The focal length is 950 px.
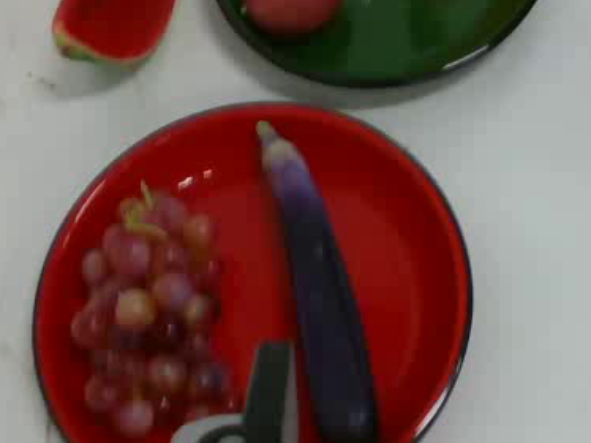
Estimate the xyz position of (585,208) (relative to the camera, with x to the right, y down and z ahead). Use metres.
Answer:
(0.170, -0.008, 0.555)

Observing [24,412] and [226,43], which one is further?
[226,43]

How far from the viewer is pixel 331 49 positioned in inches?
24.29

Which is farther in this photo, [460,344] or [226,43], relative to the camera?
[226,43]

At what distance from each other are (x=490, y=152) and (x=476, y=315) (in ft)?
0.344

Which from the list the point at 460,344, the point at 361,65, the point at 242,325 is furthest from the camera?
the point at 361,65

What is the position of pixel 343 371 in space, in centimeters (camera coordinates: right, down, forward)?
(2.5, 7.8, 49.3)

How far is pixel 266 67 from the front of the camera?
0.626 meters

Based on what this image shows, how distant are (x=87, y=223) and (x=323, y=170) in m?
0.140

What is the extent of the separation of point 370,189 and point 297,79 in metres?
0.100

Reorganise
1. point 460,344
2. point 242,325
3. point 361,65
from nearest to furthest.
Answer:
point 460,344 → point 242,325 → point 361,65

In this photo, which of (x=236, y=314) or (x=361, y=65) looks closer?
(x=236, y=314)

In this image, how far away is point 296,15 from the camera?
23.30 inches

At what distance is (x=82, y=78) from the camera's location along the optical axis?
64.3cm

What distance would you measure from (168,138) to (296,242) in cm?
10.5

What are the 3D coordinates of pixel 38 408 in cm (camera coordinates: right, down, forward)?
(-14.7, 10.8, 55.8)

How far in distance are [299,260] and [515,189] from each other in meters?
0.142

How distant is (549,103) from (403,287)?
0.498ft

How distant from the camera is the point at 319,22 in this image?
1.984 feet

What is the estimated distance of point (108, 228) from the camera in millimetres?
562

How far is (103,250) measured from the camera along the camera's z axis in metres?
0.538

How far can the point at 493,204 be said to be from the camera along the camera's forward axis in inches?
22.18

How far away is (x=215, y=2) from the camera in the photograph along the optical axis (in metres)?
0.652
